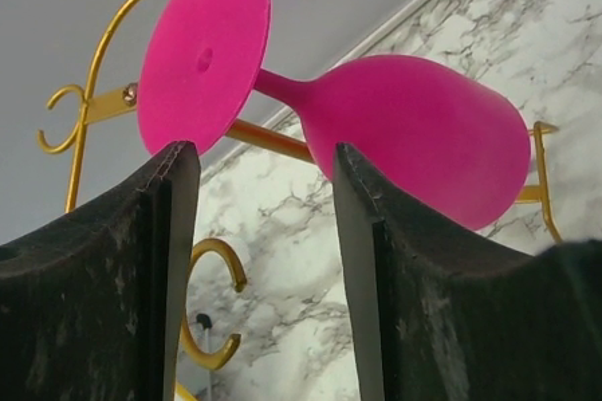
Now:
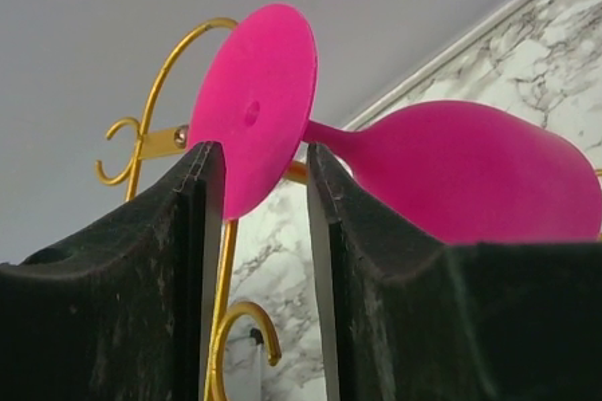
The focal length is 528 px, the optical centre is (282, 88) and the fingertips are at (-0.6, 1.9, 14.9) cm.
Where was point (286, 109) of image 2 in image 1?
[239, 55]
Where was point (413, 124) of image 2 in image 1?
[363, 76]
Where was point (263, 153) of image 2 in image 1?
[215, 100]
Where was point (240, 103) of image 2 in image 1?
[192, 52]
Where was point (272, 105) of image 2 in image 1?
[225, 52]
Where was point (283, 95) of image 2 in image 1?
[236, 41]
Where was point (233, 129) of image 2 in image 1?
[186, 78]
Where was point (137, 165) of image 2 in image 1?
[83, 130]
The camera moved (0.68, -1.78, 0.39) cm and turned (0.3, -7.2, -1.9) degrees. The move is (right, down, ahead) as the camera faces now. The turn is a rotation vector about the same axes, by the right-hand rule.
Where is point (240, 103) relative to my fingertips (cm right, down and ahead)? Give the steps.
Same point in image 1: (192, 52)
Lens distortion: small
With the camera's turn undone = (192, 52) rotated by (-0.3, 7.2, 1.9) degrees = (260, 53)
Disparity in y = 53 - 103 = -50 px
Pixels from centre = 53 - 88 = -35 px
Depth = (focal length * move down - pixels from centre * move ahead) / disparity = (528 * (-1.78) - (-35) * 0.39) / (-50) = (-939.84 - (-13.65)) / (-50) = -926.19 / (-50) = 18.5 cm
Right of the camera = (x - centre x) * depth / focal length = (240 - 282) * 18.5 / 528 = -1.5 cm
Down from the camera = (y - centre y) * depth / focal length = (103 - 88) * 18.5 / 528 = 0.5 cm
Offset = (right, down, depth) - fingertips = (-1.5, 0.5, 18.5) - (-0.6, 1.9, 14.9) = (-0.9, -1.4, 3.6) cm
Between the fingers? no
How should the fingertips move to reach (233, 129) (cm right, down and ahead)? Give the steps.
Same point in image 1: (186, 78)
Lens distortion: small
With the camera's turn undone = (186, 78) rotated by (-0.3, 7.2, 1.9) degrees = (254, 79)
Disparity in y = 79 - 129 = -50 px
Pixels from centre = 79 - 88 = -9 px
Depth = (focal length * move down - pixels from centre * move ahead) / disparity = (528 * (-1.78) - (-9) * 0.39) / (-50) = (-939.84 - (-3.51)) / (-50) = -936.33 / (-50) = 18.7 cm
Right of the camera = (x - centre x) * depth / focal length = (233 - 282) * 18.7 / 528 = -1.7 cm
Down from the camera = (y - centre y) * depth / focal length = (129 - 88) * 18.7 / 528 = 1.5 cm
Offset = (right, down, depth) - fingertips = (-1.7, 1.5, 18.7) - (-0.6, 1.9, 14.9) = (-1.1, -0.4, 3.8) cm
Between the fingers? no
